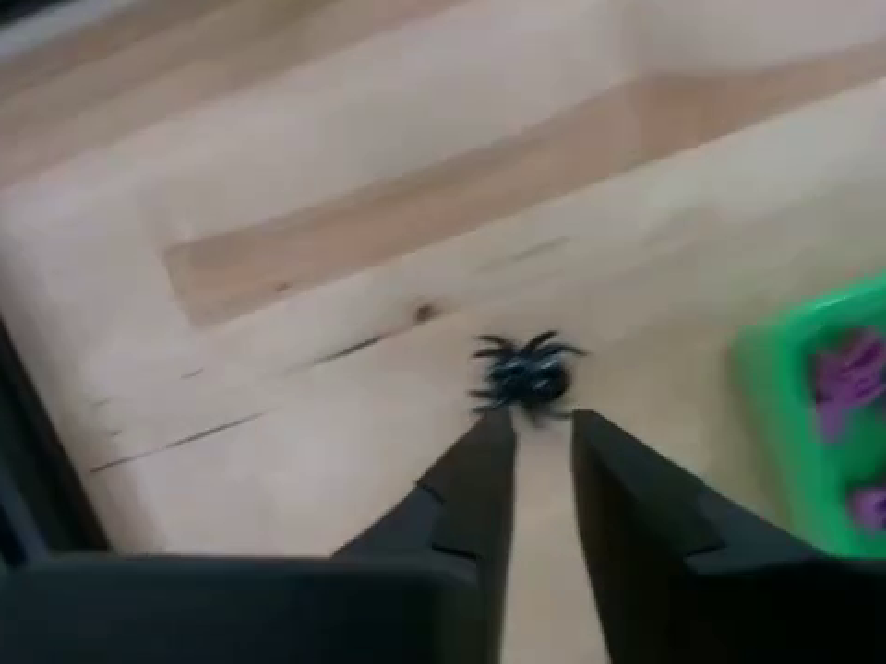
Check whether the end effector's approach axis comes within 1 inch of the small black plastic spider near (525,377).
Yes.

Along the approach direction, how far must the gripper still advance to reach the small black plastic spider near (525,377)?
2.3 inches.

